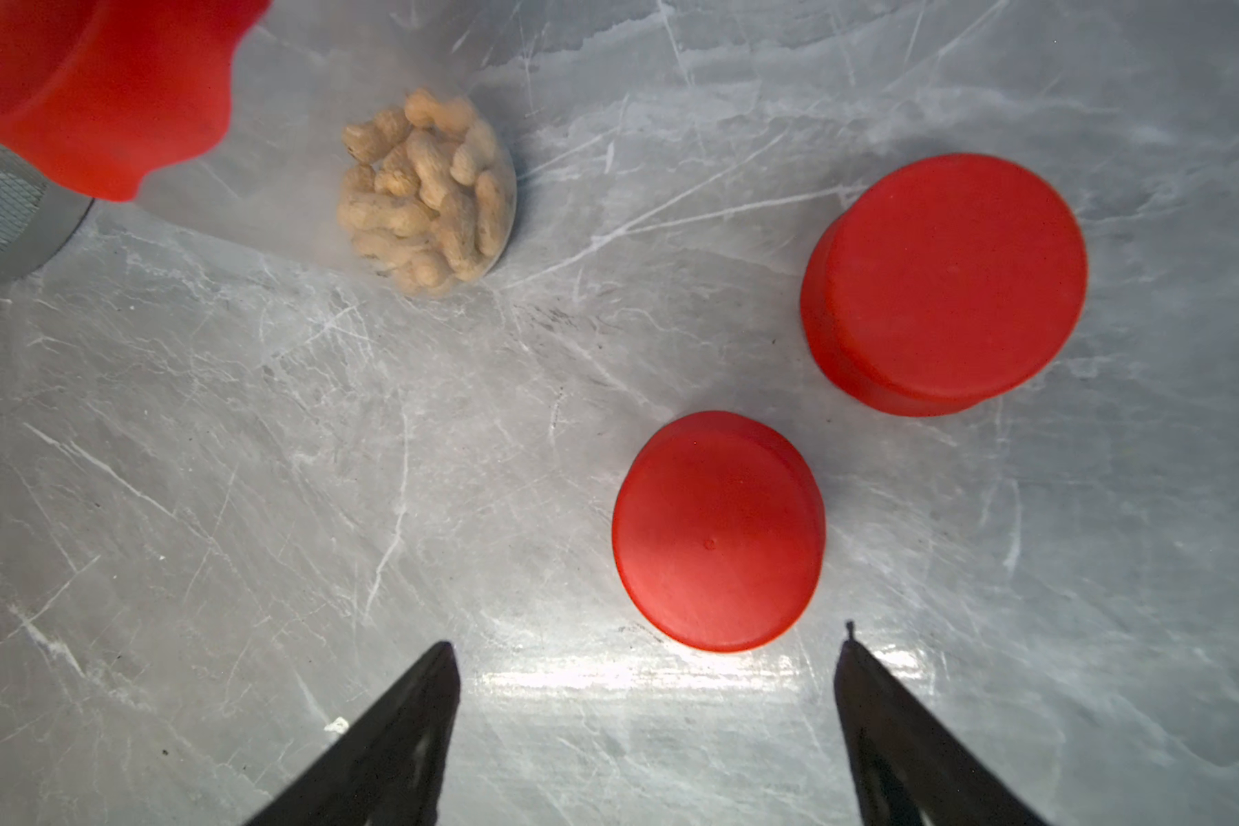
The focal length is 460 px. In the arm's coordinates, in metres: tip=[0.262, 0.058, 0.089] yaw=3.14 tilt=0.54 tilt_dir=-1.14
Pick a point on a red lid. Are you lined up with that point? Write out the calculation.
Red lid: pixel (718, 531)
Spot straight below the gripper: (687, 585)
Error right in the image: about 0.009 m
Error up in the image: about 0.016 m
Image right, in the arm's axes = (cos(yaw), sin(yaw)) = (cos(3.14), sin(3.14)) = (-1.000, 0.002)
Image up, in the arm's axes = (-sin(yaw), cos(yaw)) = (-0.002, -1.000)
Move = error right * image right + error up * image up = 0.009 * (-1.000, 0.002) + 0.016 * (-0.002, -1.000) = (-0.009, -0.016) m
Target = tip + move = (0.262, 0.058) + (-0.009, -0.016) = (0.253, 0.042) m
Distance to move = sqrt((-0.009)^2 + (-0.016)^2) = 0.018 m
Lined up (within 0.02 m)? 0.018 < 0.02, so yes
